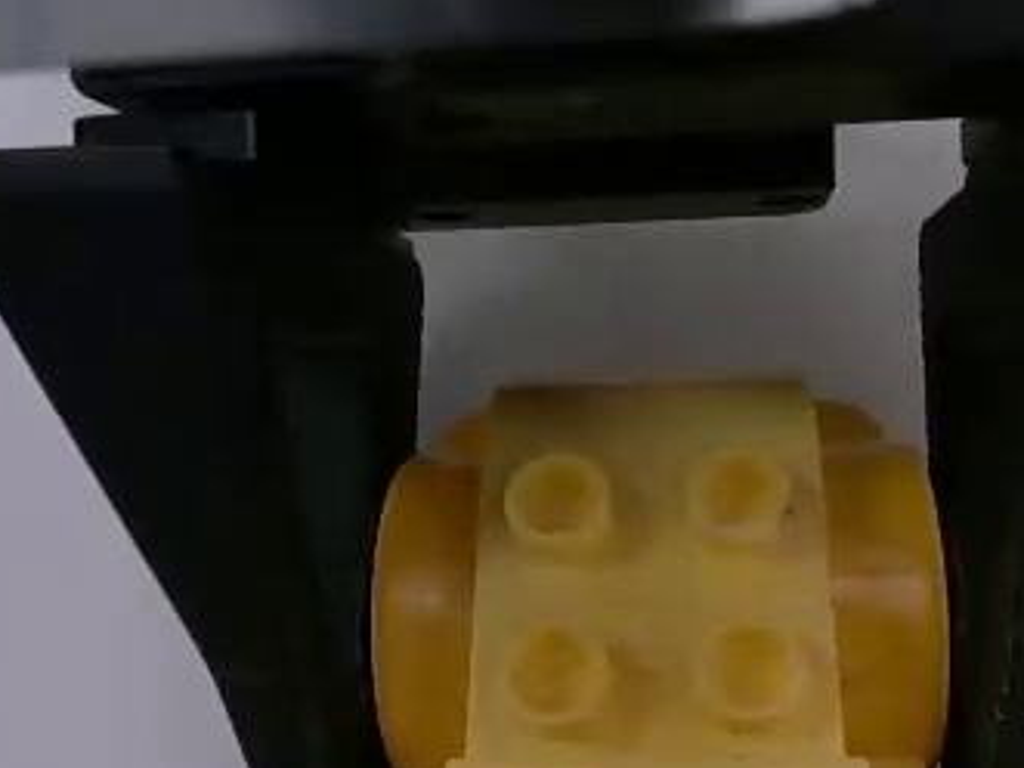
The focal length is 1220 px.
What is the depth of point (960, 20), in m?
0.082
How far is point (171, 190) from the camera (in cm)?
8.8
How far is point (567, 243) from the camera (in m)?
0.179
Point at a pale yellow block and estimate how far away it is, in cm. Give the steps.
Position in the image: (648, 555)
Opposite edges: (477, 572), (827, 572)
Span in pixels = 827 − 477 = 350 px
True span ≈ 3.0 cm
Depth = focal length × true span / span in pixels = 1220 × 3.0 / 350 = 10.5 cm
